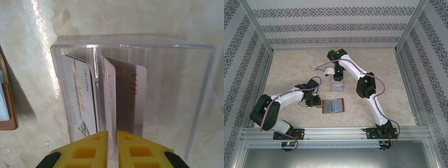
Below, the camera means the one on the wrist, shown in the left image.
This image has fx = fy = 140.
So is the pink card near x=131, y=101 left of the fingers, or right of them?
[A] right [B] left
A
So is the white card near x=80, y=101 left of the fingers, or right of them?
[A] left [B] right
A
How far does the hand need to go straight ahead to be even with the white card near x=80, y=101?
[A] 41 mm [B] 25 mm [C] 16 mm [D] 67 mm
A
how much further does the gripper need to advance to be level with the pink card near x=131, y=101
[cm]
1.4 cm
